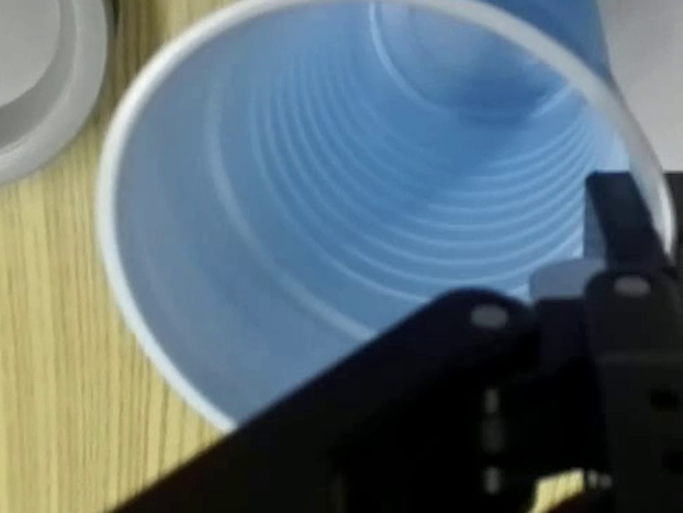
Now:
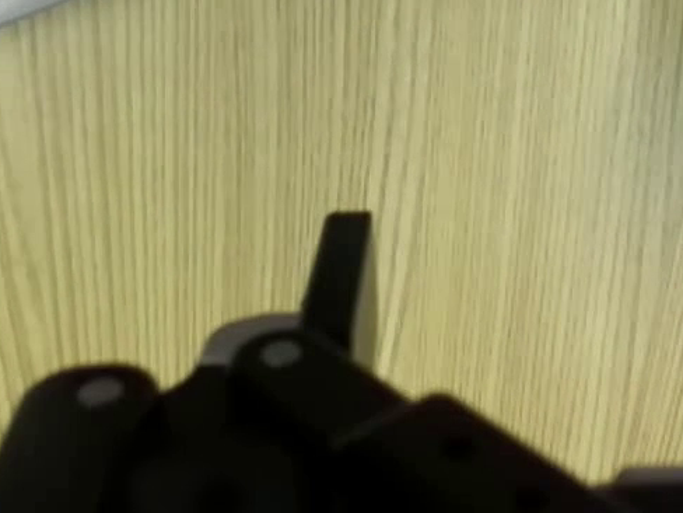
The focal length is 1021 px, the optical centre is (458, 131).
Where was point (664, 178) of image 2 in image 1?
hidden
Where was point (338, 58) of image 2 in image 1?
[111, 296]
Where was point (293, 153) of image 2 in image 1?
[71, 383]
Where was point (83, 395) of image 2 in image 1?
on the gripper
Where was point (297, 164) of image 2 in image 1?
[76, 393]
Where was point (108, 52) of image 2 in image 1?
out of view
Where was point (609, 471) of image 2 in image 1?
out of view
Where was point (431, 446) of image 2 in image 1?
on the gripper
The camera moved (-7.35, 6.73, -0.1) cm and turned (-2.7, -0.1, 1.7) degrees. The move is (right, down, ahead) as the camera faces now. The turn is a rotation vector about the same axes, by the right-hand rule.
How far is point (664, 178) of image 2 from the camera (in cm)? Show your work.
In image 1: hidden, so can't triangulate
Estimated depth ≈ 35.8 cm
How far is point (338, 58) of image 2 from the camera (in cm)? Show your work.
In image 1: (111, 296)
Lens distortion: small
Corrected for the turn = (111, 296) rotated by (2.7, 0.1, -1.7) degrees = (120, 257)
Disparity in x = 120 - 338 = -218 px
Pixels from centre = 120 - 458 = -338 px
Depth = (focal length × move right - pixels from centre × move ahead) / disparity = (1021 × (-7.35) - (-338) × (-0.1)) / (-218) = (-7504.35 - 33.8) / (-218) = -7538.15 / (-218) = 34.6 cm
